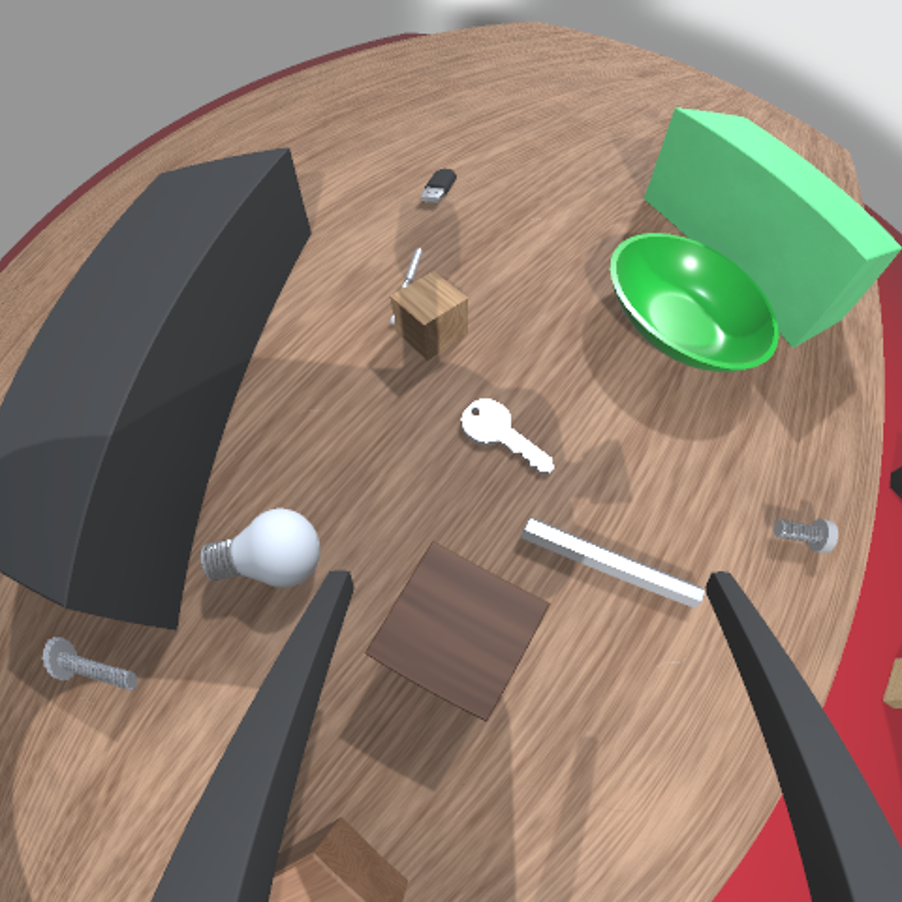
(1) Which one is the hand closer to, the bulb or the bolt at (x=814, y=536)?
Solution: The bulb
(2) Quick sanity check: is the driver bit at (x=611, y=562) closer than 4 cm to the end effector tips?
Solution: No
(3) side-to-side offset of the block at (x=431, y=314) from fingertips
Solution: 3.7 cm left
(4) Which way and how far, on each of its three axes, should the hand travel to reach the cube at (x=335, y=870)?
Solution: 5.5 cm left; 6.4 cm down; 6.4 cm back
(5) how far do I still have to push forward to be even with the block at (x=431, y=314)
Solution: 10.2 cm
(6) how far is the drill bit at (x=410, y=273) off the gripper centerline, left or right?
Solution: 5.5 cm left
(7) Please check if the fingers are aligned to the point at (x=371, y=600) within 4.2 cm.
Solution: No
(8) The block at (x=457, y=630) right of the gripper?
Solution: No
